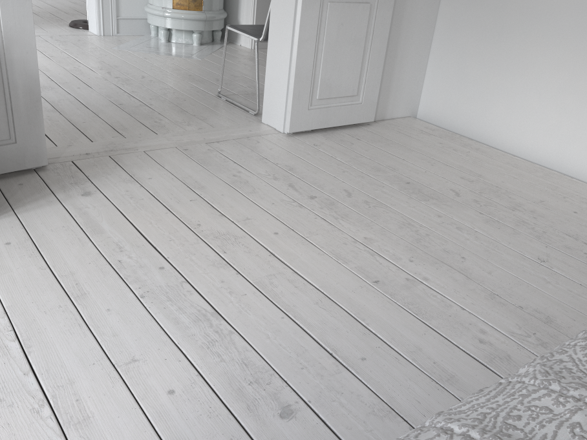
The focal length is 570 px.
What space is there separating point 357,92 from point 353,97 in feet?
0.14

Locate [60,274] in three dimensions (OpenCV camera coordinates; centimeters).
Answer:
(-73, 17, 179)

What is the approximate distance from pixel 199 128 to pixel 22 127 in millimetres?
1066

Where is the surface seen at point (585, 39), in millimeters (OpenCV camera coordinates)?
(1487, -922, 2970)

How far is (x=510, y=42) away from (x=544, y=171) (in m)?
0.77

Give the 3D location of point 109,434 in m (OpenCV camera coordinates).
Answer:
(-0.41, 0.47, 1.25)

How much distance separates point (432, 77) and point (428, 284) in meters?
2.20

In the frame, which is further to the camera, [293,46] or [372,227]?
[293,46]

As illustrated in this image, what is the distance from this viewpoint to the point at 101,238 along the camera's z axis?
2.01 meters

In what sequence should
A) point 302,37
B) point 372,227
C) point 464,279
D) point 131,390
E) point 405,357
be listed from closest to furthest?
1. point 131,390
2. point 405,357
3. point 464,279
4. point 372,227
5. point 302,37

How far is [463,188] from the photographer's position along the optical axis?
2799 mm

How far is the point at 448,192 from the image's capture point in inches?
108

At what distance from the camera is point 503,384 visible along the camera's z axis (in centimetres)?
68

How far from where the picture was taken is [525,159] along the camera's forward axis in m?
3.36

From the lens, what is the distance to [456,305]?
73.2 inches

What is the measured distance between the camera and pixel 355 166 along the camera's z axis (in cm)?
292

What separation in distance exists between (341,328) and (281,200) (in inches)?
35.1

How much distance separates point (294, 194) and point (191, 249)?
2.21 feet

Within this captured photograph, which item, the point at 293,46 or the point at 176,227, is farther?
the point at 293,46

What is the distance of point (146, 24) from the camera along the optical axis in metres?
5.63

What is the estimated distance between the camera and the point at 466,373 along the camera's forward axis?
5.13ft

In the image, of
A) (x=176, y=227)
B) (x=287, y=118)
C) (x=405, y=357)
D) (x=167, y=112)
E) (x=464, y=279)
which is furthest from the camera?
(x=167, y=112)
